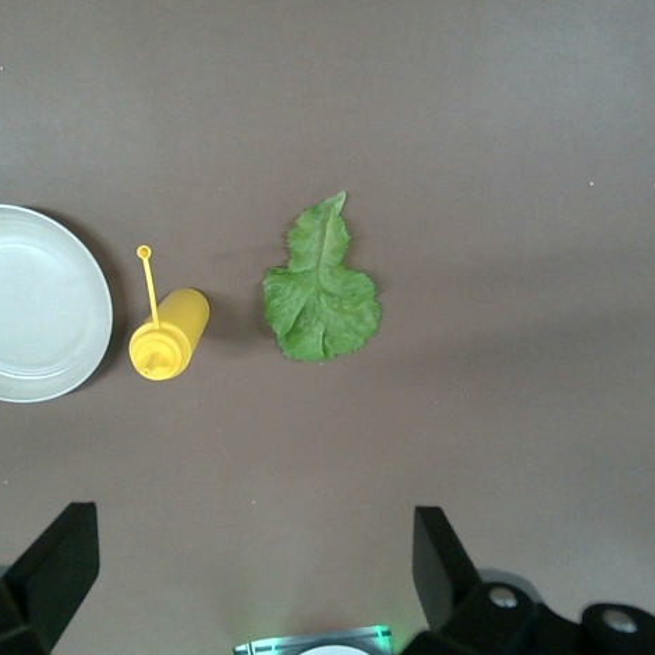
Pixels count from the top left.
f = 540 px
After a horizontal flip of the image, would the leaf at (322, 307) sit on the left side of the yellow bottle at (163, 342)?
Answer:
Yes
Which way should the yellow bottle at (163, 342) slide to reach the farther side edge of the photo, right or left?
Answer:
Right
